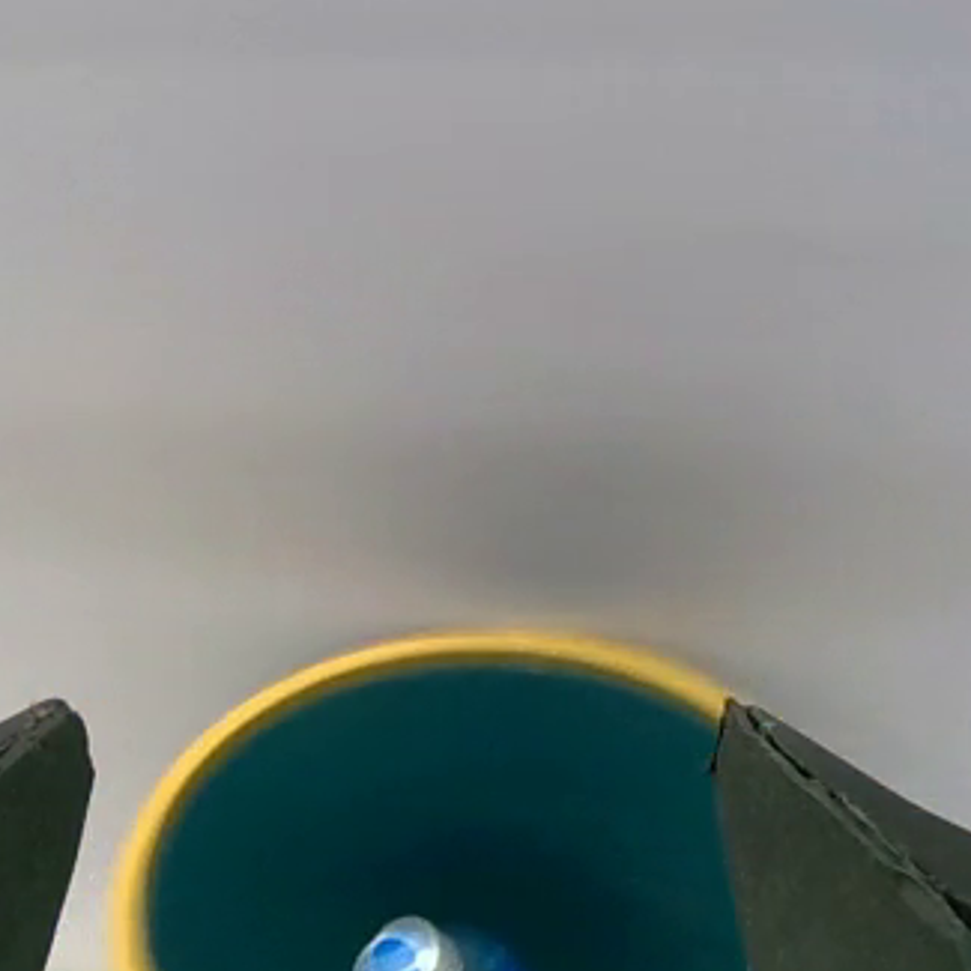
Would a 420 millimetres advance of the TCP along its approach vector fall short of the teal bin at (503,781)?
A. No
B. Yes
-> A
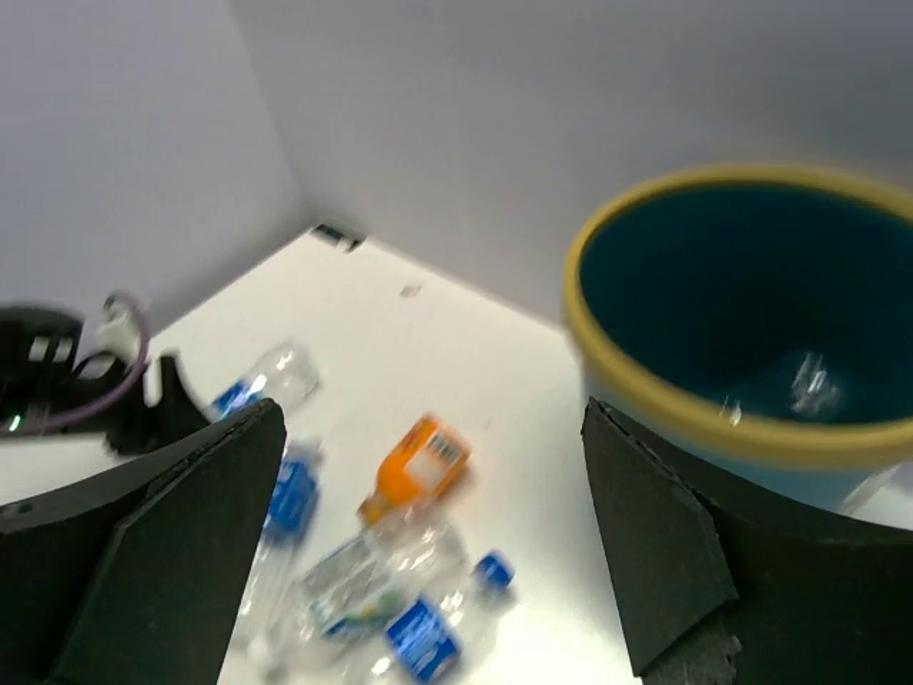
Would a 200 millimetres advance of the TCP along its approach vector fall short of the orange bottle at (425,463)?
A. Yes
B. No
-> B
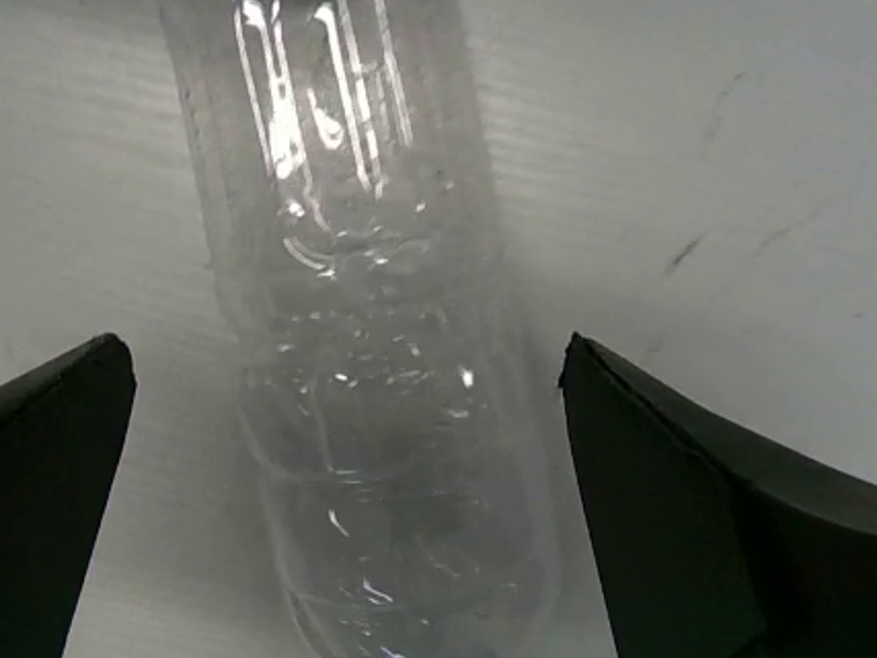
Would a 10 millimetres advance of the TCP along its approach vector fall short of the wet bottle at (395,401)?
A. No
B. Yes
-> B
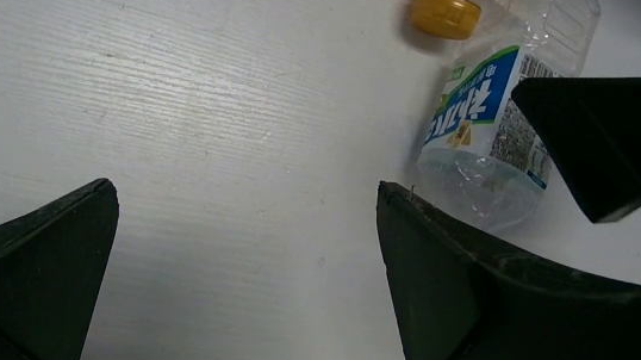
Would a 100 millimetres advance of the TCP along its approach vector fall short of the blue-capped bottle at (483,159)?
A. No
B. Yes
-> A
